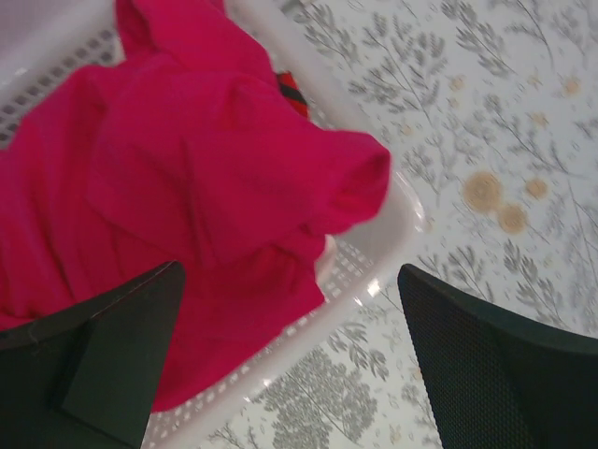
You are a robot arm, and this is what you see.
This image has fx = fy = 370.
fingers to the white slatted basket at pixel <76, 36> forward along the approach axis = 7in.
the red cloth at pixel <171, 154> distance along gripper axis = 3in.
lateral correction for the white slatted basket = Left 6in.
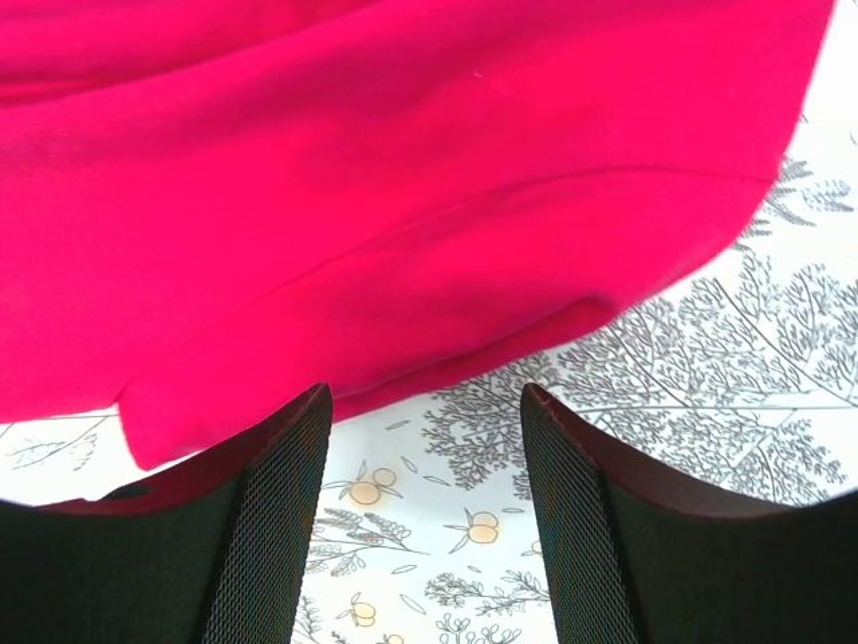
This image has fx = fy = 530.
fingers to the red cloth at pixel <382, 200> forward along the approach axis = 2in.
